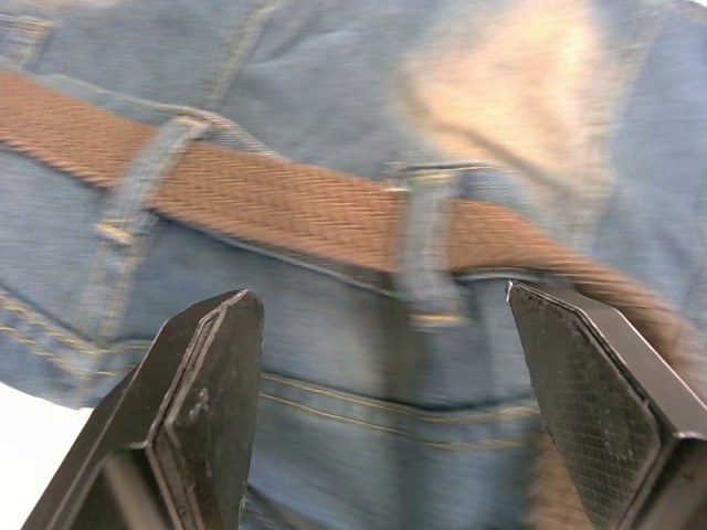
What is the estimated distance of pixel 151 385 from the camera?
6.2cm

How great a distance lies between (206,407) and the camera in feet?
0.212

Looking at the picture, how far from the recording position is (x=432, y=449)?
0.424 feet

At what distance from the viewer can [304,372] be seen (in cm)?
14.1

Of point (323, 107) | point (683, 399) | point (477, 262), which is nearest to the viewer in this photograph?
point (683, 399)

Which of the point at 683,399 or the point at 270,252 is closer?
the point at 683,399

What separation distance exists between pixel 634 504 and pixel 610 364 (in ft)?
0.064

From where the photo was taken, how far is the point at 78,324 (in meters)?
0.149

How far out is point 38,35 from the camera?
206 millimetres

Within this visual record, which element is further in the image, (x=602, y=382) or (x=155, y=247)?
(x=155, y=247)

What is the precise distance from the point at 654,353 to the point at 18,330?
185mm

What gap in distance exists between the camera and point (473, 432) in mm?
127

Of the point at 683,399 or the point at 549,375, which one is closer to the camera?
the point at 683,399

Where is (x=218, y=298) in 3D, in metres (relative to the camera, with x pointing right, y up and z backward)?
(-0.027, -0.008, -0.088)

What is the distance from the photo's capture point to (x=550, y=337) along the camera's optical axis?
82 millimetres

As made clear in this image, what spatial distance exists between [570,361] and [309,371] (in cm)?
8.6

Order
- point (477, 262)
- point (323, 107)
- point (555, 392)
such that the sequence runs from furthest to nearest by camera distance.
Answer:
point (323, 107) > point (477, 262) > point (555, 392)

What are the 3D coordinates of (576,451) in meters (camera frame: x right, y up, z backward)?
(0.038, -0.032, -0.073)

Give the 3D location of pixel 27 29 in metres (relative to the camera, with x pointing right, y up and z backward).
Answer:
(-0.158, 0.113, -0.208)

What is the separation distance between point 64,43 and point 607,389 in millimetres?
258

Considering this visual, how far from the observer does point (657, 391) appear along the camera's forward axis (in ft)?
0.192

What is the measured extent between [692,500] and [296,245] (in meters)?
0.113

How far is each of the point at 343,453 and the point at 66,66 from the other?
209 mm
